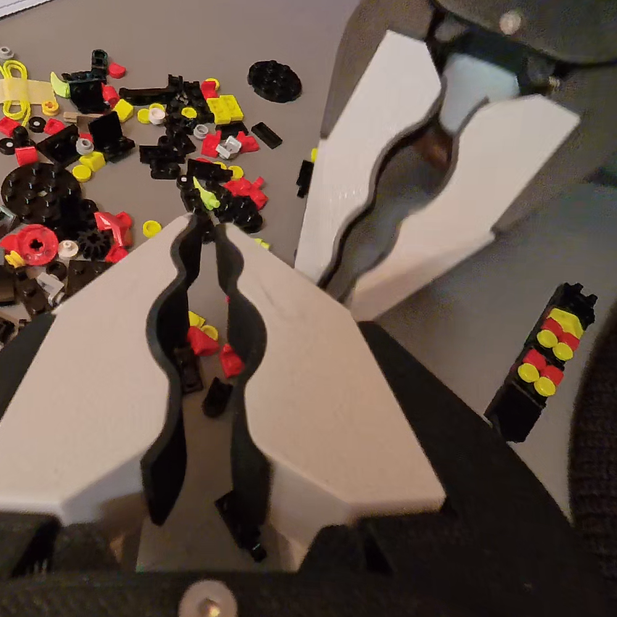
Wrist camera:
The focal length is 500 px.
Prompt: Work out how far the surface at column 565, row 47 is from the camera's viewpoint. In millimetres, please. No need to be exact. Answer in JSON.
Response: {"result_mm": 154}

Prompt: Please determine how far apart the surface at column 310, row 203 and the surface at column 612, row 263 are. In millimetres, please. No need to be exact. Answer in JSON.
Response: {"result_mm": 215}

Prompt: the surface at column 145, row 234 or the surface at column 266, row 195 nearer to camera
Answer in JSON.
Response: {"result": "surface at column 145, row 234"}

